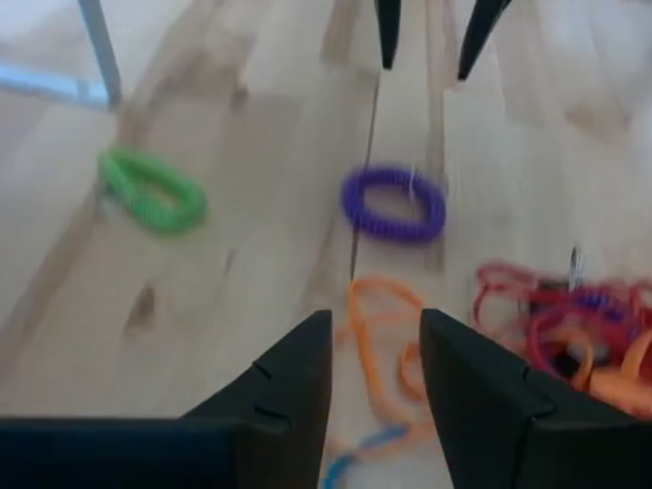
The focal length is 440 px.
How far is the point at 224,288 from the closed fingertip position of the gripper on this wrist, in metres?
0.10

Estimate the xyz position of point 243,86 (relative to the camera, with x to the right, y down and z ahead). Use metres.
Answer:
(-0.051, -0.098, 0.275)

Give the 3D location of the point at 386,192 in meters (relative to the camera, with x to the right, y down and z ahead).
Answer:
(0.033, -0.028, 0.236)

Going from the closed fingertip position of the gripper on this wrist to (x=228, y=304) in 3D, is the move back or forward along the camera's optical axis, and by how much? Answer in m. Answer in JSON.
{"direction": "forward", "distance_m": 0.079}

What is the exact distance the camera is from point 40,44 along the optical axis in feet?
0.90

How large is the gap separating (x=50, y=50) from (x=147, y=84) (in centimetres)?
6.7

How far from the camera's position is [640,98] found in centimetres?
32.6

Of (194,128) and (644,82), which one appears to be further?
(644,82)

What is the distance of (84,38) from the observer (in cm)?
28.3

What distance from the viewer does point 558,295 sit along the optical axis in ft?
0.59

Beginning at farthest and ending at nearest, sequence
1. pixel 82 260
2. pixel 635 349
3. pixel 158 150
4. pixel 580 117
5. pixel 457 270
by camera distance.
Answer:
pixel 580 117, pixel 158 150, pixel 457 270, pixel 82 260, pixel 635 349

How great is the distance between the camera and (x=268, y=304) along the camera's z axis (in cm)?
19.0

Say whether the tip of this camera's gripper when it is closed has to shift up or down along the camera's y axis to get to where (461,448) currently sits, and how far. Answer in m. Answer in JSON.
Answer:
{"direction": "down", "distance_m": 0.018}

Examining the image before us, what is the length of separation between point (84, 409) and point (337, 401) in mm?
91

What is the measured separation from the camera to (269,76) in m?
0.28

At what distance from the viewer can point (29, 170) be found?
217 millimetres

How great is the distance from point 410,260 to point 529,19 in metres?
0.29

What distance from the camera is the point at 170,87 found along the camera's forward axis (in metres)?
0.27

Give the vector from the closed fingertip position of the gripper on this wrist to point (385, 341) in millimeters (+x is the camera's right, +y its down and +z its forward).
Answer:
(12, 21, 77)

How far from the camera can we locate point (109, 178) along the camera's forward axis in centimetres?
21.1

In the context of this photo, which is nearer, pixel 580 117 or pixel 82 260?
pixel 82 260

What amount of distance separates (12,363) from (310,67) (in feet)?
0.77

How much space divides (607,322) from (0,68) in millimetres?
337

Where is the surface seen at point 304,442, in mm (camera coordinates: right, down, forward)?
(-3, 30, 66)

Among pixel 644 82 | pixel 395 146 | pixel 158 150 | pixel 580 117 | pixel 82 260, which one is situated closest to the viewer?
pixel 82 260

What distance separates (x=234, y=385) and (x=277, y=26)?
31.0 cm
